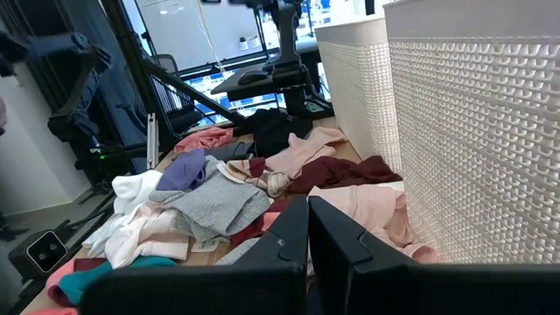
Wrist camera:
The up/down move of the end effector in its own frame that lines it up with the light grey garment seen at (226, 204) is 12.6 cm down.
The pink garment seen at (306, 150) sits 54.1 cm from the camera.
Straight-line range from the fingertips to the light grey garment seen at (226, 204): 27.0 cm.
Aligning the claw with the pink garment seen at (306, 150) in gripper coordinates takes 2.9 cm right and 12.0 cm down.
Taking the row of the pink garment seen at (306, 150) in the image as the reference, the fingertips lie below it.
